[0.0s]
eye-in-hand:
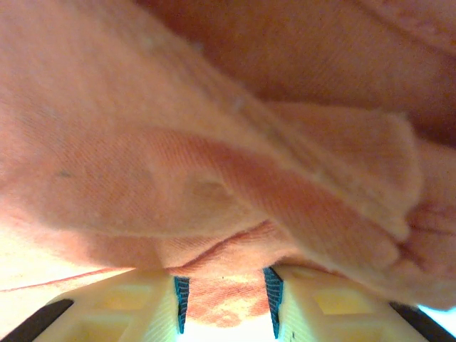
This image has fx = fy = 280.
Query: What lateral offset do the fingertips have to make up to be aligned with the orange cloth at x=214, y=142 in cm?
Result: 0.4cm to the left
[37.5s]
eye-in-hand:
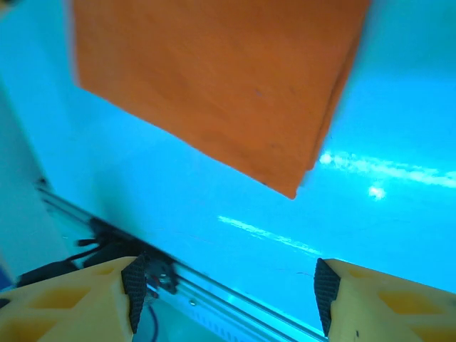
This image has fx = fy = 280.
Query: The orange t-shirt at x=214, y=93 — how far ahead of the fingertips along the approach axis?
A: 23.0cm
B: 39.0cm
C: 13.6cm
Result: C
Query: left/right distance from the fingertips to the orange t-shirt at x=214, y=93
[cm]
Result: 1.1cm to the left
